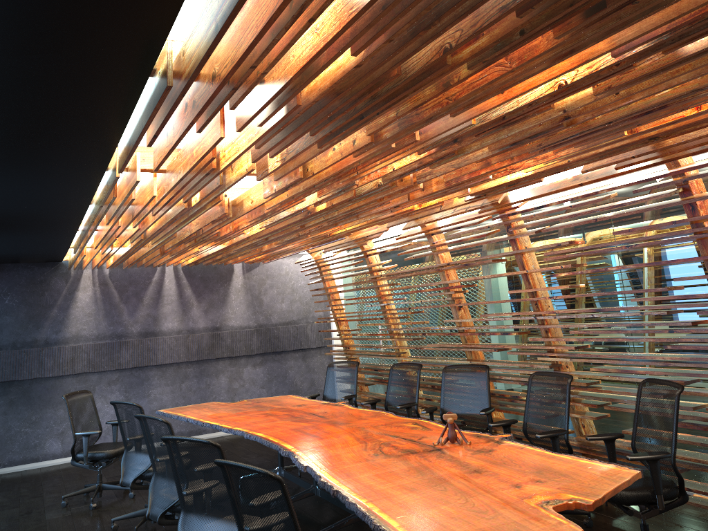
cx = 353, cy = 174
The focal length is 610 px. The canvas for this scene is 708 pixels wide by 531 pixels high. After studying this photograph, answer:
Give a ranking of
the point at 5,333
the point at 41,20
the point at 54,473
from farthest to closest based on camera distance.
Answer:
the point at 5,333
the point at 54,473
the point at 41,20

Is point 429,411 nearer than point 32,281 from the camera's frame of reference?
Yes

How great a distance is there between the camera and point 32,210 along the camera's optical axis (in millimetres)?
5499

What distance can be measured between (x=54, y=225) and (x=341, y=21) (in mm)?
5250

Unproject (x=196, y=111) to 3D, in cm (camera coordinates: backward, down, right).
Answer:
(-297, -31, -77)

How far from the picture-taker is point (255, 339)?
11031 mm

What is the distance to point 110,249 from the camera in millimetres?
7738

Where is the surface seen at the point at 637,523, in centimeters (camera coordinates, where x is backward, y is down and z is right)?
(-505, 291, 236)

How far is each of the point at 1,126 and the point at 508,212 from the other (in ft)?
14.6

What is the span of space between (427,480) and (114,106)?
2.99 meters

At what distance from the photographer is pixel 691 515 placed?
5.13m

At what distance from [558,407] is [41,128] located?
15.3 ft

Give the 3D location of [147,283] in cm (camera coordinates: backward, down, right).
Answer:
(-1042, 188, -355)

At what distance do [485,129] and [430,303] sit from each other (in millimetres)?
6216

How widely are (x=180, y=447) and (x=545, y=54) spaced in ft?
10.7

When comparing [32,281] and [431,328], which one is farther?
[32,281]

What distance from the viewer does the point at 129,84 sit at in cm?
287

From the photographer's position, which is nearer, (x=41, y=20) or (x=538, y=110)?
(x=41, y=20)

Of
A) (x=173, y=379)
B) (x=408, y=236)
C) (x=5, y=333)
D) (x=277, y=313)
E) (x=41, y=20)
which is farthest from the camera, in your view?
(x=277, y=313)

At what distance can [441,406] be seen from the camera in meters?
6.76

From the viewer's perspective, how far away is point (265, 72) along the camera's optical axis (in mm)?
2544

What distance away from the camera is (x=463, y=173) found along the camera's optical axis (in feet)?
16.0

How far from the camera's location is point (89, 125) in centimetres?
338
